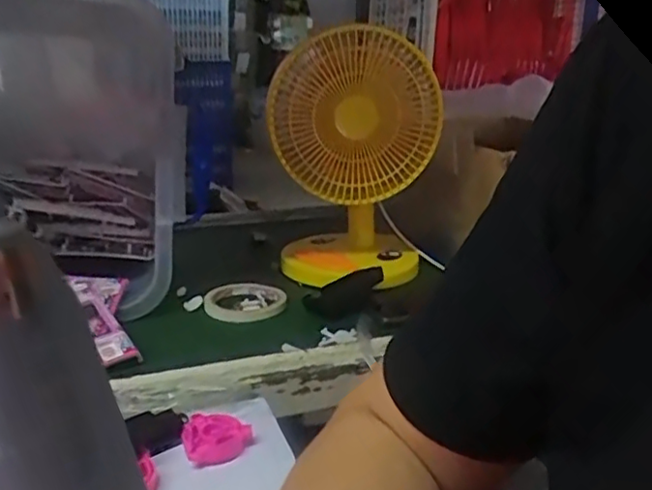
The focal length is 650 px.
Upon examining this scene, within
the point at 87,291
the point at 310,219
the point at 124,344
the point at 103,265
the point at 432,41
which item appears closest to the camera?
the point at 124,344

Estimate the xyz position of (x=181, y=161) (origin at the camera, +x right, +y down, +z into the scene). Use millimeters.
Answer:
(-164, -95, 740)

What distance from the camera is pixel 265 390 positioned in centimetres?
61.4

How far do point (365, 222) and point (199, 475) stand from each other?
509 millimetres

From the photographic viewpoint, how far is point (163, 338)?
73.0cm

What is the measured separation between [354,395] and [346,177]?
1.549 feet

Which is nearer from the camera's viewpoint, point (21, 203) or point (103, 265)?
point (21, 203)

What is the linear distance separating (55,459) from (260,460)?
0.441 meters

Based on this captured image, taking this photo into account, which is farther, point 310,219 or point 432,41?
point 432,41

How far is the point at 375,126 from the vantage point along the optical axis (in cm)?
80.9

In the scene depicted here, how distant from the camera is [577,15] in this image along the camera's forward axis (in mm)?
2562

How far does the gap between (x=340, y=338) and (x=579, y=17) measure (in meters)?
2.325

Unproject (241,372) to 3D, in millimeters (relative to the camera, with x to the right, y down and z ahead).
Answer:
(-80, 120, 615)

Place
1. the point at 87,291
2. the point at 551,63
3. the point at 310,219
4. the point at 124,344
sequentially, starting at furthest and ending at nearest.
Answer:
the point at 551,63 → the point at 310,219 → the point at 87,291 → the point at 124,344

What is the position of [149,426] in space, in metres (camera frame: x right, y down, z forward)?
(-0.140, 0.144, 0.519)

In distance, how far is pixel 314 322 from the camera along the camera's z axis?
76.5 centimetres

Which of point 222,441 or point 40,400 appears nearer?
point 40,400

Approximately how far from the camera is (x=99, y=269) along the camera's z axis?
0.785m

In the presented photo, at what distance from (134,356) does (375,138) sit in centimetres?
38.8

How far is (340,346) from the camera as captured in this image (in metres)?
0.672

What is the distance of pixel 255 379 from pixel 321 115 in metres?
0.337

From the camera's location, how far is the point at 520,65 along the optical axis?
2464 millimetres

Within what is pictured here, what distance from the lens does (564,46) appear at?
2.564 m
